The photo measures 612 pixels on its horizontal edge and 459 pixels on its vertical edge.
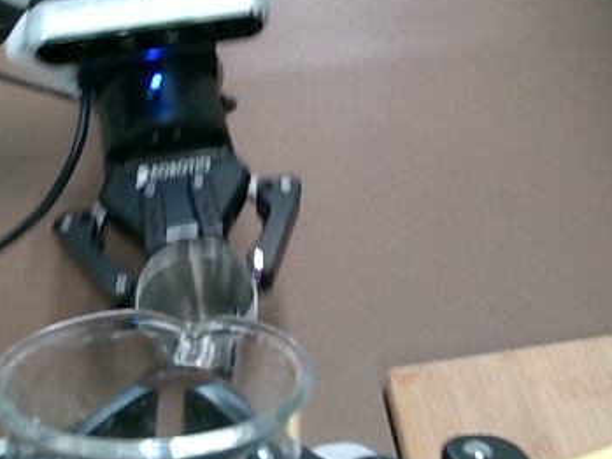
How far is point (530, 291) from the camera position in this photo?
1.428 ft

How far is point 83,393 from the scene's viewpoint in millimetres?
137

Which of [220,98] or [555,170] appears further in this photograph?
[555,170]

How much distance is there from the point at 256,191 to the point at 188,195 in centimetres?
5.1

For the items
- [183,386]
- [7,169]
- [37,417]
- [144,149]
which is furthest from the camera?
[7,169]

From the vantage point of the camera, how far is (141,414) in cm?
13.5

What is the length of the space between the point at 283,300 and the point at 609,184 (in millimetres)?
236

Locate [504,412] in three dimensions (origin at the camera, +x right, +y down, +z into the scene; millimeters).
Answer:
(100, 93, 372)

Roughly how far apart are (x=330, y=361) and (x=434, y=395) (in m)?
0.064

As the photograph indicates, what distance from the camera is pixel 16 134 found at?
549 millimetres

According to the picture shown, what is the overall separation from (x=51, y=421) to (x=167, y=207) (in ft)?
0.632

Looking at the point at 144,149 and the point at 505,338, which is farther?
the point at 505,338

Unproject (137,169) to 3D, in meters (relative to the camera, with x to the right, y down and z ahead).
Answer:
(-0.082, -0.029, 0.322)

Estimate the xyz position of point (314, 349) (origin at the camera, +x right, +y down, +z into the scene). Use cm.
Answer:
(0.4, 7.1, 41.9)

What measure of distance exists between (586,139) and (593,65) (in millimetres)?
85

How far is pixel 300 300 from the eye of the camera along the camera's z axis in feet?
1.443

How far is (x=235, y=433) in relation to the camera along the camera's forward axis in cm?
11.1

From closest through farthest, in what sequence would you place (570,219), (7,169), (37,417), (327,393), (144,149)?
(37,417) → (144,149) → (327,393) → (570,219) → (7,169)

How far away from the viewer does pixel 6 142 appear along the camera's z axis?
1.778ft

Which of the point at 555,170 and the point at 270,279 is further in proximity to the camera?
the point at 555,170

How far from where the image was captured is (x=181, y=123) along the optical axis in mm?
314

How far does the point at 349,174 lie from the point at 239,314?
242mm

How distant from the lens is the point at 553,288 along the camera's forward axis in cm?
43.6
